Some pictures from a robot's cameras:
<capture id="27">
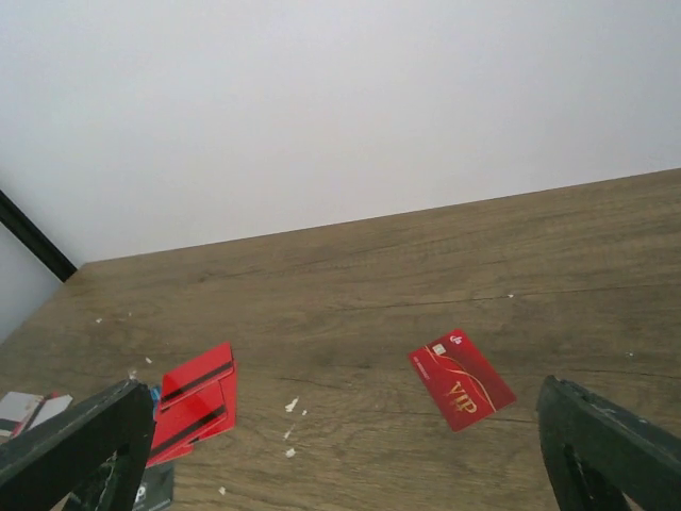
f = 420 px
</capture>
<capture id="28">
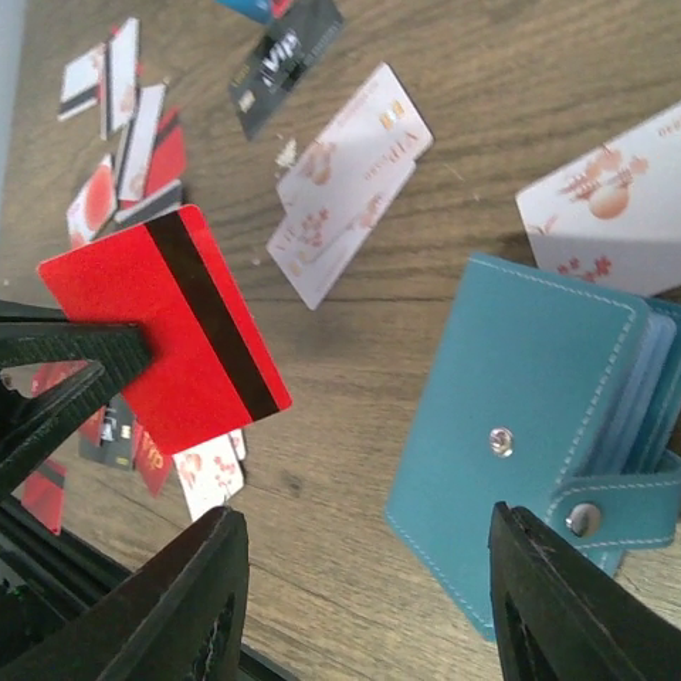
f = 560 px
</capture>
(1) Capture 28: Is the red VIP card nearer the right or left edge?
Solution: left
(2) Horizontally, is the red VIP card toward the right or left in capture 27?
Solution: right
